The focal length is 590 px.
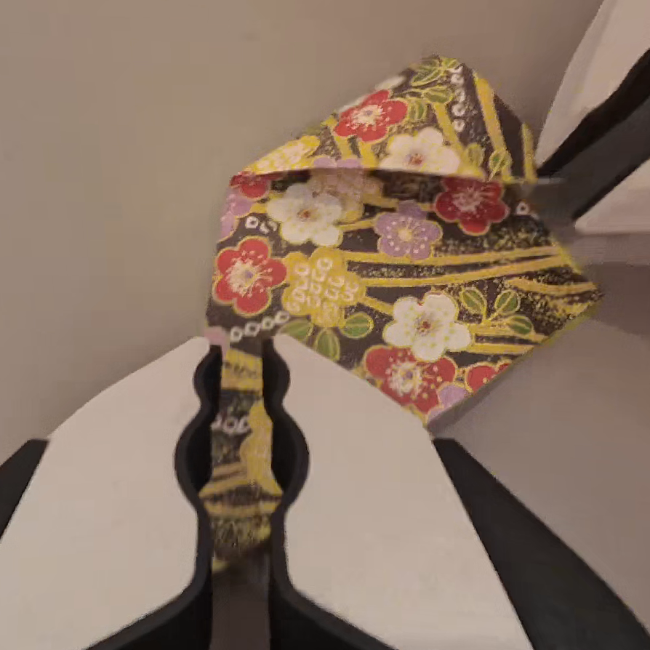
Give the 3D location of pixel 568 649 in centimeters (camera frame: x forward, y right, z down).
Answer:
(6.5, 2.6, 3.6)

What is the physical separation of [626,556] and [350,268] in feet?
0.346

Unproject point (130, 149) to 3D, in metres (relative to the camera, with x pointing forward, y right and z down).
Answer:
(0.178, -0.061, -0.052)

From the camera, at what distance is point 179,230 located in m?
0.173

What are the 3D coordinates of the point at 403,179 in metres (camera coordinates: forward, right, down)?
(0.176, 0.020, -0.040)

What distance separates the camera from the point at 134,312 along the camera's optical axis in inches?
6.56

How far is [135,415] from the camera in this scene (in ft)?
0.312

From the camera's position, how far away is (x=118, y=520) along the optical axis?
0.243 feet

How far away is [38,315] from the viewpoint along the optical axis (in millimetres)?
165

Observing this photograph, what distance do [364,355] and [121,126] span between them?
0.102 m

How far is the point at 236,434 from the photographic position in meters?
0.160

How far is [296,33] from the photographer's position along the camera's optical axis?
190 mm

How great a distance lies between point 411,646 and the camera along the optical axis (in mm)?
63

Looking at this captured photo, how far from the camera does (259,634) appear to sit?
14.8 cm
